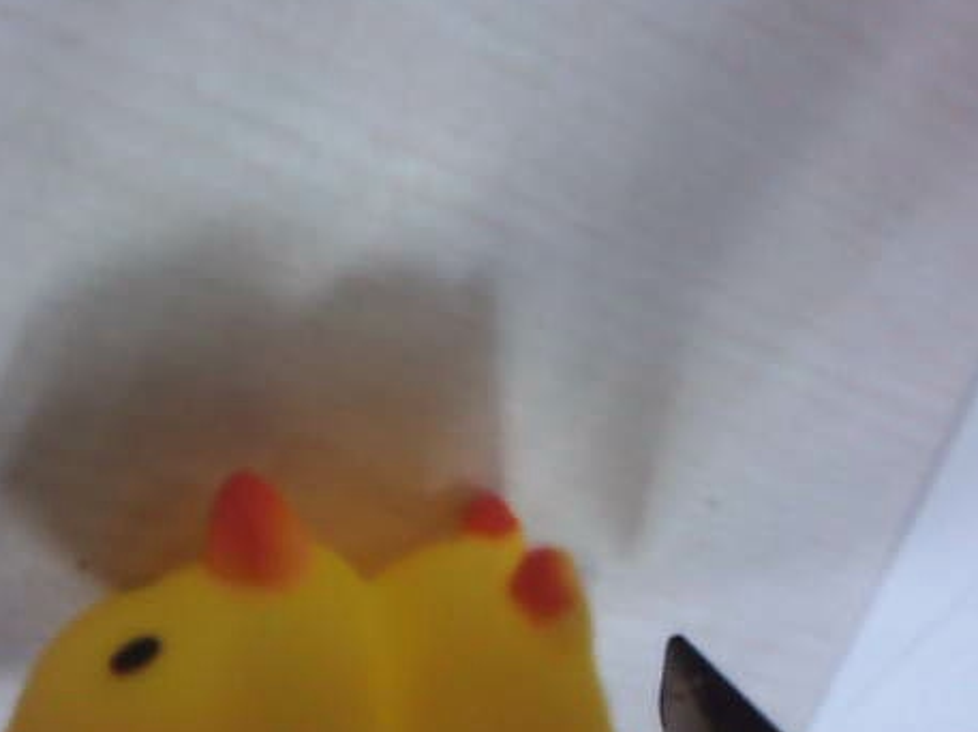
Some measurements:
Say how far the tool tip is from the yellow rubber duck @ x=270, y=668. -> approx. 17 millimeters
